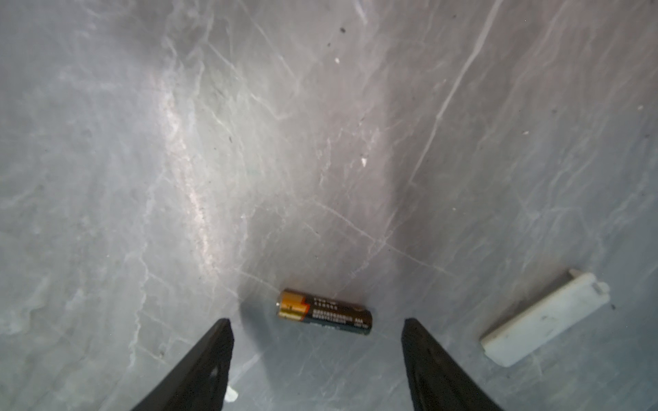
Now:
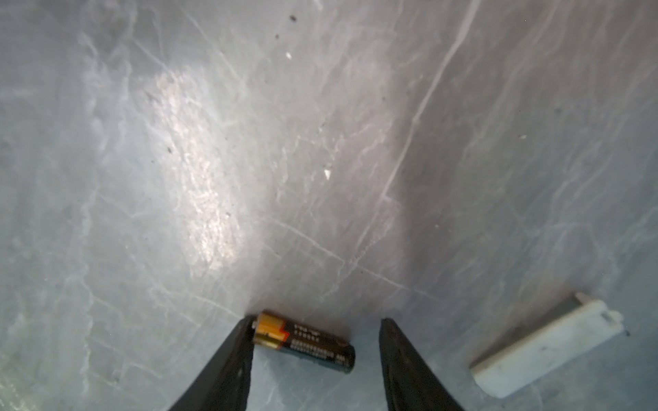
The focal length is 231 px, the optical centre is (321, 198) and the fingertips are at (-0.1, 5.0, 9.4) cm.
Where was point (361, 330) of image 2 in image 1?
[386, 305]
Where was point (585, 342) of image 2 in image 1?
[579, 312]
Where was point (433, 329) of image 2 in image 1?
[448, 303]
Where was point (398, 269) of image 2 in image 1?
[420, 247]
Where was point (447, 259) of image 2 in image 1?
[462, 238]
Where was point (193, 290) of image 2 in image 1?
[240, 267]
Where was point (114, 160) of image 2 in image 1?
[181, 147]
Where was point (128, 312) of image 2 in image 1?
[178, 288]
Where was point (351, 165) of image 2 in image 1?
[384, 154]
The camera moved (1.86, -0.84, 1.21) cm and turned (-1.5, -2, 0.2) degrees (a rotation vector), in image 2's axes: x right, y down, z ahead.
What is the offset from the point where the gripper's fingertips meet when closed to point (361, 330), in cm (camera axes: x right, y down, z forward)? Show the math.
Same point in image 1: (386, 305)
Lens distortion: small
Corrected for the turn = (386, 305) rotated by (1.5, 2, -0.2) degrees = (394, 299)
Shift in x = 394 − 361 = 33 px
Pixels from centre = 394 − 321 = 73 px
Depth = (focal length × move right − pixels from centre × move ahead) ÷ shift = (231 × 1.86 − 73 × 1.21) ÷ 33 = (429.66 − 88.33) ÷ 33 = 341.33 ÷ 33 = 10.3 cm
Right of the camera ≈ 1.8 cm
Down from the camera ≈ 5.5 cm
Offset = (right, down, depth) − fingertips = (1.8, 5.5, 10.3) − (-0.1, 5.0, 9.4) = (1.9, 0.5, 0.9) cm
Between the fingers? maybe
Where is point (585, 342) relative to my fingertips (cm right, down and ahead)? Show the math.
Same point in image 1: (579, 312)
Lens distortion: small
Corrected for the turn = (579, 312) rotated by (1.5, 2, -0.2) degrees = (595, 308)
Shift in y = 308 − 342 = -34 px
Pixels from centre = 308 − 198 = 110 px
Depth = (focal length × move down − pixels from centre × move ahead) ÷ shift = (231 × (-0.84) − 110 × 1.21) ÷ (-34) = (-194.04 − 133.1) ÷ (-34) = -327.14 ÷ (-34) = 9.6 cm
Right of the camera ≈ 11.0 cm
Down from the camera ≈ 5.6 cm
Offset = (right, down, depth) − fingertips = (11.0, 5.6, 9.6) − (-0.1, 5.0, 9.4) = (11.1, 0.6, 0.2) cm
Between the fingers? no
